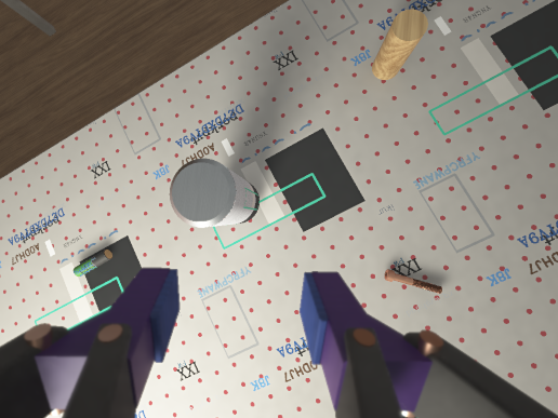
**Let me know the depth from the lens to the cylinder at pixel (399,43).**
~260 mm

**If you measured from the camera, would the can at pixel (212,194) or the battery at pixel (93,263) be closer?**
the can

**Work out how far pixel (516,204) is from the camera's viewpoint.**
~313 mm

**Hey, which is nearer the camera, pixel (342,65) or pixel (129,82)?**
pixel (342,65)

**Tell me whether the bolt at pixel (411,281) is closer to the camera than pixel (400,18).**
no

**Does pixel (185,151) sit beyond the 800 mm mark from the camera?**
no

